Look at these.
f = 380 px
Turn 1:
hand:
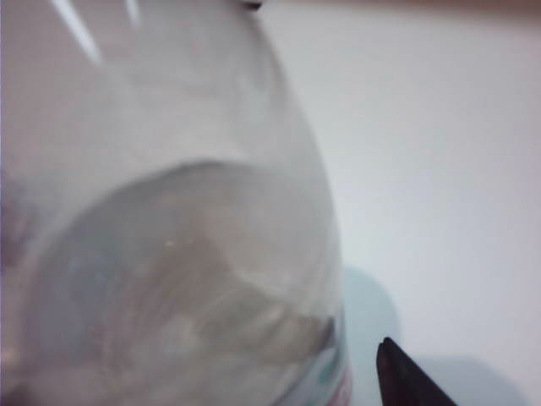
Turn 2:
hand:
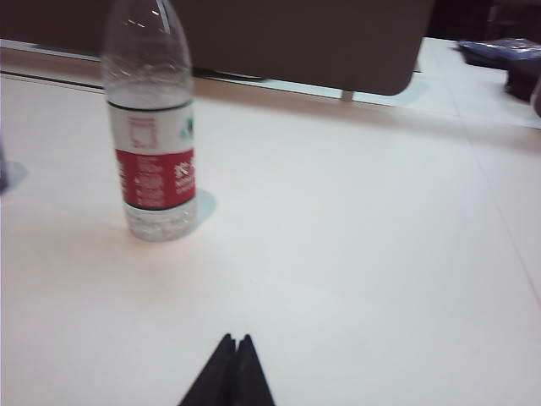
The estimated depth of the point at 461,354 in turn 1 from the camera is 17 centimeters.
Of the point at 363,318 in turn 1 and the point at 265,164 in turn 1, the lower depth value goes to the point at 363,318 in turn 1.
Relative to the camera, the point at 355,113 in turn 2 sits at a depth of 66 centimeters.
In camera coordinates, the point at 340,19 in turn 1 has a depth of 35 centimeters.
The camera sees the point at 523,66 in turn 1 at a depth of 27 centimeters.
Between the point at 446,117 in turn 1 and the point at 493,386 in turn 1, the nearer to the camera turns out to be the point at 493,386 in turn 1.
